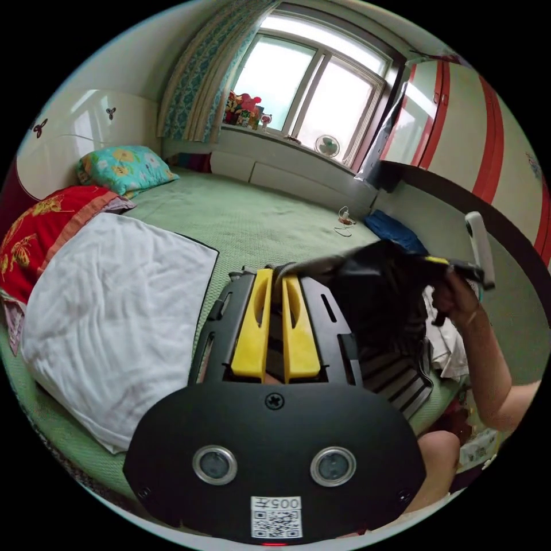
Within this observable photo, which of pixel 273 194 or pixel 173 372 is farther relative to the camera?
pixel 273 194

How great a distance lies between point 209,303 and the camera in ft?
0.851

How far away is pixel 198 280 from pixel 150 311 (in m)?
0.106

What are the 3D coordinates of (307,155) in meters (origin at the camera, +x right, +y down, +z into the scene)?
(0.262, -1.067, 1.142)

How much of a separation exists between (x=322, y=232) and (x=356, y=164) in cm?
126.0

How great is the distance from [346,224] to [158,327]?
126.7cm

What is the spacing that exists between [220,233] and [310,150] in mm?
1273

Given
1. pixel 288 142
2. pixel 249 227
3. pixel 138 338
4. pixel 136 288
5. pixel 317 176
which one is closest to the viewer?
pixel 138 338

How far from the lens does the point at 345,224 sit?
111.2cm

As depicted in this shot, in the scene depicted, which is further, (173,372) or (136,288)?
(136,288)

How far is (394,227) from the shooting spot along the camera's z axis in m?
1.148

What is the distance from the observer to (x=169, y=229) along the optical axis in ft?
1.272

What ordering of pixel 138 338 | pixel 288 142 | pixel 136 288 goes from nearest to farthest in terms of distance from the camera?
pixel 138 338, pixel 136 288, pixel 288 142

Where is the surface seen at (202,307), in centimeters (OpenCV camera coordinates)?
(-12.5, 4.8, 25.0)

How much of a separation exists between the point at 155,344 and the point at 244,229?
16.75 inches

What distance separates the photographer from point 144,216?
401 mm

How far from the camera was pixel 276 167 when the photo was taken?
118.6cm

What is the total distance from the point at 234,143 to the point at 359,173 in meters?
1.072

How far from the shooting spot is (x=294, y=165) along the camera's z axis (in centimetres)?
119.0

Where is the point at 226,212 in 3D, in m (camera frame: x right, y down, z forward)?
(-0.198, -0.260, 0.581)

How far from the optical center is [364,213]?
155.7 cm

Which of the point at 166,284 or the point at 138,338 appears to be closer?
the point at 138,338

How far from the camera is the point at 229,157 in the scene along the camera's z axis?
107.3 centimetres
